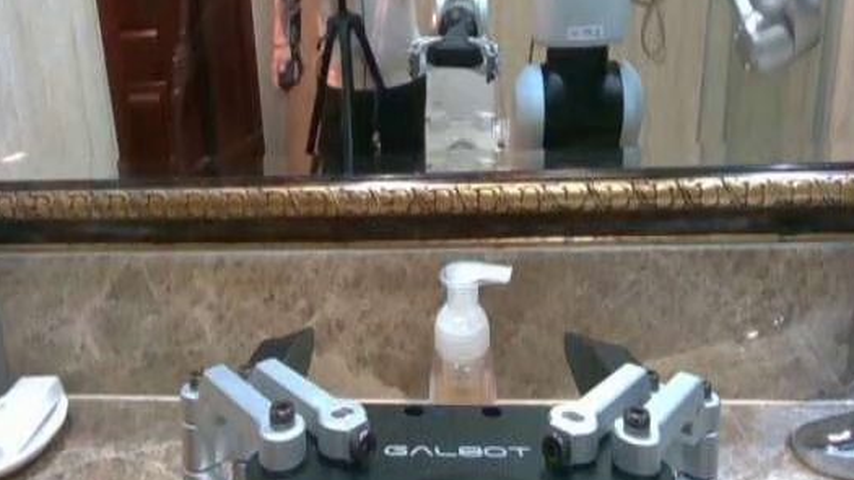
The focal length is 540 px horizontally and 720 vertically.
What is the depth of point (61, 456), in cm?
49.2
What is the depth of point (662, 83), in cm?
251.0
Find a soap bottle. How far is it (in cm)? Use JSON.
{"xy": [462, 363], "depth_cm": 39.4}
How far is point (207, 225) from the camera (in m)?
0.512
